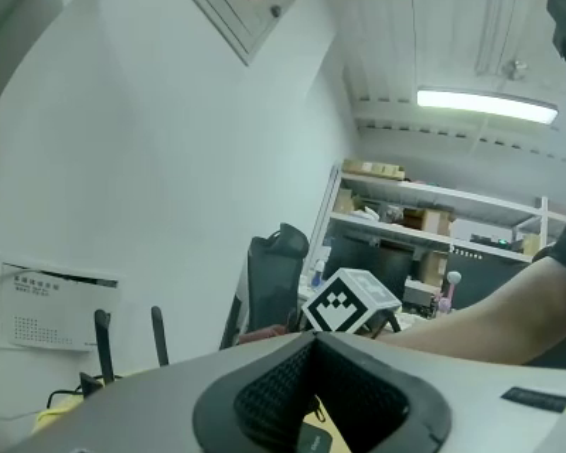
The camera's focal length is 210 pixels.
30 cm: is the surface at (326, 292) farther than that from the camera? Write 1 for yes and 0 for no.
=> 0
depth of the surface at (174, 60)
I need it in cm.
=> 46.6
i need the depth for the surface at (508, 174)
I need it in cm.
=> 161.6
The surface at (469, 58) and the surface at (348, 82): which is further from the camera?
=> surface at (348, 82)
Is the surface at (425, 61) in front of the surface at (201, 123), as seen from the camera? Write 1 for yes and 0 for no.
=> 0
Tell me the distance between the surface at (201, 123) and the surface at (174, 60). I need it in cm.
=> 19.7
